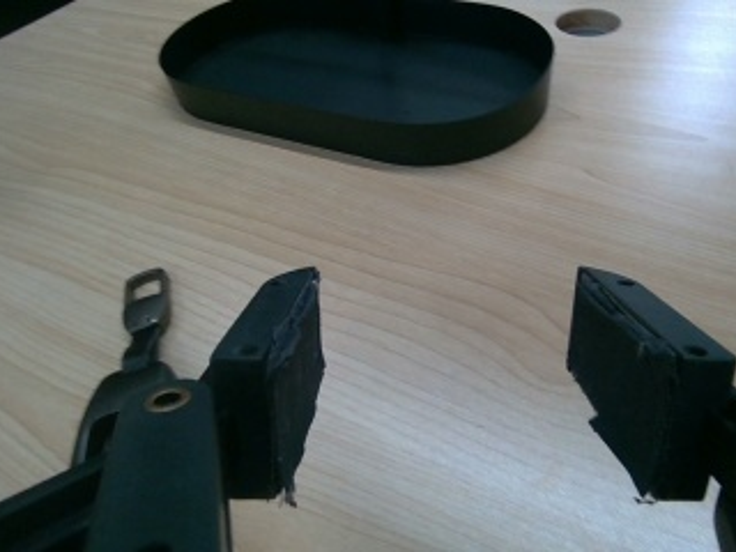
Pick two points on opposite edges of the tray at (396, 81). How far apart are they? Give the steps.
Actual span ≈ 25.3 cm
Opposite edges: (171, 82), (548, 82)
Span in pixels = 548 - 171 = 377 px
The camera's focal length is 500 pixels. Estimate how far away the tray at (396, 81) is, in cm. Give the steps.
Distance from the camera = focal length * actual span / span in pixels = 500 * 25.3 / 377 = 33.6 cm
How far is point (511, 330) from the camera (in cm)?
21.9
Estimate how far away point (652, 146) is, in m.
0.288
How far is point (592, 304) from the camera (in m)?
0.089
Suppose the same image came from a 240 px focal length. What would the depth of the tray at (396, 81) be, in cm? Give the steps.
Distance from the camera = focal length * actual span / span in pixels = 240 * 25.3 / 377 = 16.1 cm
